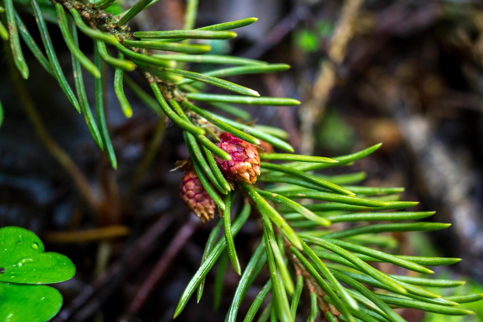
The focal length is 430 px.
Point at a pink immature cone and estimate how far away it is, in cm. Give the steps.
Pixel: (196, 196)
Endpoints: (184, 173), (209, 220)
Size in pixels = √((209 − 184)² + (220 − 173)²) = 53 px
Physical size ≈ 1.1 cm
Depth = focal length × physical size / size in pixels = 430 × 1.1 / 53 = 8.9 cm
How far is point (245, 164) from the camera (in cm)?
8.4
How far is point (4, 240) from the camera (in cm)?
9.4
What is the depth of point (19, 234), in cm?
9.5
